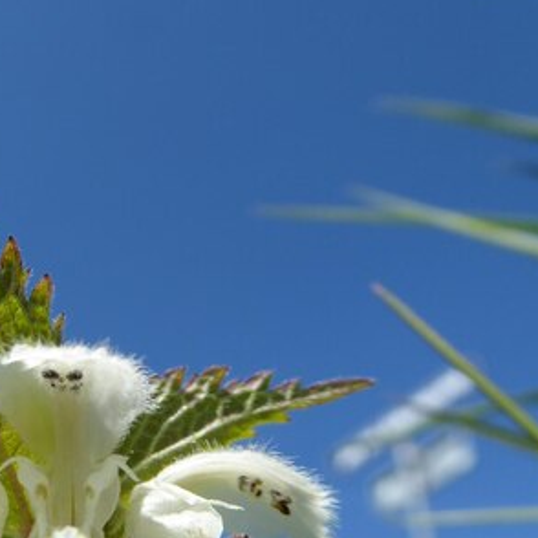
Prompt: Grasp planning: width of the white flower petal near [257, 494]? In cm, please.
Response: 0.6

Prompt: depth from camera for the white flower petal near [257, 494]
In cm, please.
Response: 11.4

